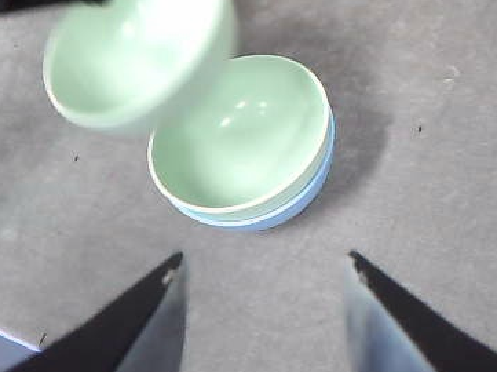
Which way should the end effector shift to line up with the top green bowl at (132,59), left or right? left
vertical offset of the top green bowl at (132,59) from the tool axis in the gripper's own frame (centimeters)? down: 4 cm
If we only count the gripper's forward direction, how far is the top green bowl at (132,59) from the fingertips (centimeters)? 35 cm
